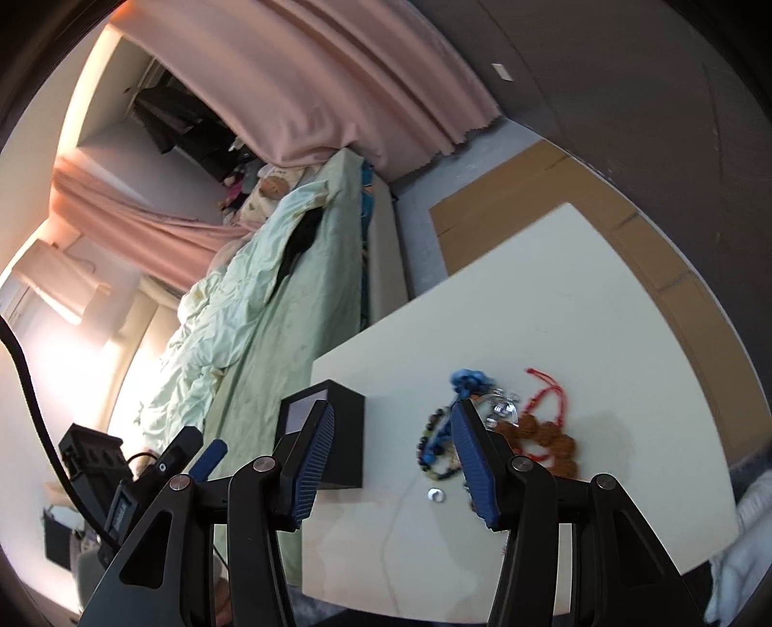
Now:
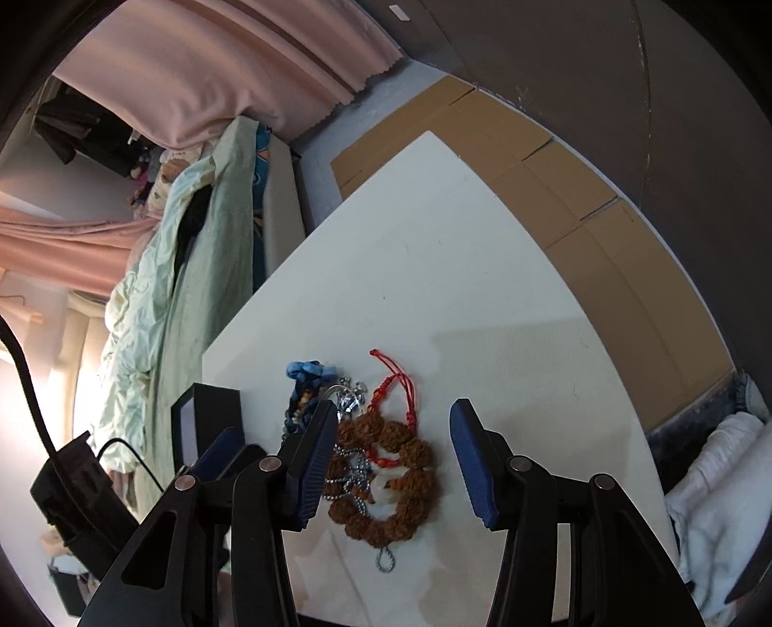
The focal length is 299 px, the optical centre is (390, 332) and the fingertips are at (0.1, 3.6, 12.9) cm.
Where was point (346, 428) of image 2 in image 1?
[503, 428]
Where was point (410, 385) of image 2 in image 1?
[563, 396]
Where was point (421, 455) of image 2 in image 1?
[570, 447]
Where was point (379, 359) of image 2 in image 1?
[535, 375]
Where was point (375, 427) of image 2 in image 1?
[530, 427]
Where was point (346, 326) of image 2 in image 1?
[503, 349]
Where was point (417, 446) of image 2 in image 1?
[567, 442]
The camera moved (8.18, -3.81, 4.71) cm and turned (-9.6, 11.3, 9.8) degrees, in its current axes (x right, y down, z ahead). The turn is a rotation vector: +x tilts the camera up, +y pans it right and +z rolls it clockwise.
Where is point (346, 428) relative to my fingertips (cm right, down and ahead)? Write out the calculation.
In image 1: (503, 428)
Lens distortion: too large to triangulate
Estimated depth ~ 18.2 cm
Right of the camera ~ -2.8 cm
Down from the camera ~ 6.1 cm
From the fingertips = (right, down, depth) - fingertips = (-2.8, 6.1, 18.2) - (0.1, 3.6, 12.9) = (-2.9, 2.5, 5.3) cm
If I closed now, would that point be between the fingertips? no
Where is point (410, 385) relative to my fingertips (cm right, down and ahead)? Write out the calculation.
In image 1: (563, 396)
Lens distortion: too large to triangulate
Estimated depth ~ 17.6 cm
Right of the camera = (x - centre x) * depth / focal length = (410 - 390) * 17.6 / 299 = 1.2 cm
Down from the camera = (y - centre y) * depth / focal length = (385 - 332) * 17.6 / 299 = 3.1 cm
From the fingertips = (right, down, depth) - fingertips = (1.2, 3.1, 17.6) - (0.1, 3.6, 12.9) = (1.1, -0.5, 4.7) cm
If I closed now, would that point be between the fingertips? no
